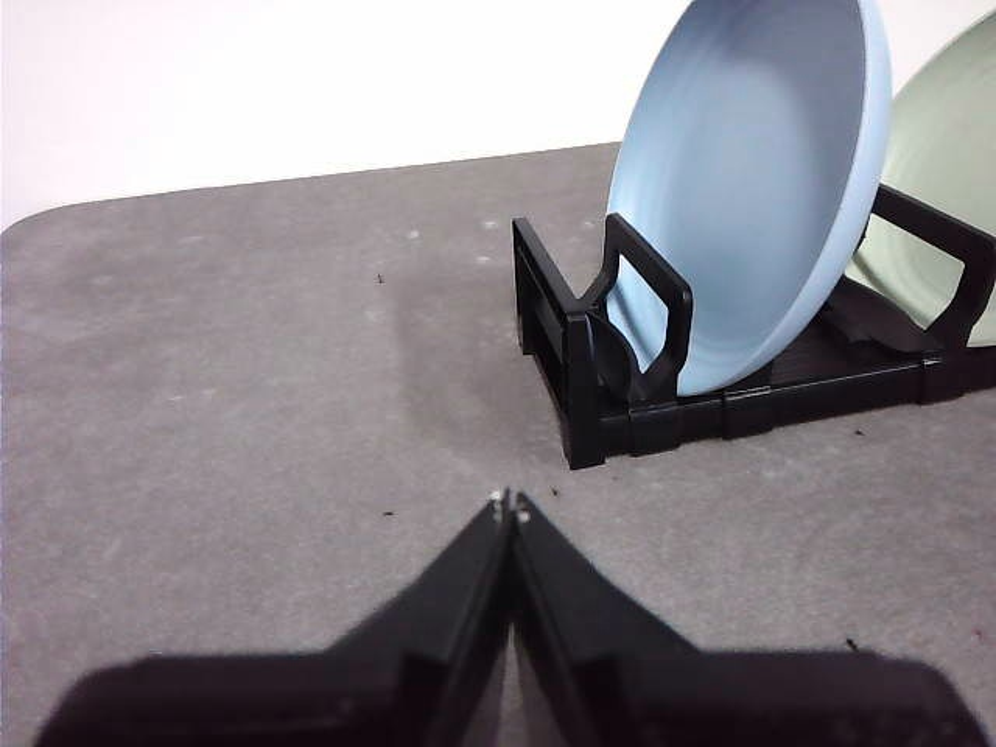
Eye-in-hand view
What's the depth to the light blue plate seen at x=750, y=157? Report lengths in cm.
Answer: It's 33.5 centimetres away.
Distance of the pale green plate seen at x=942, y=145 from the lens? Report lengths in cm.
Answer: The pale green plate seen at x=942, y=145 sits about 40.8 centimetres away.
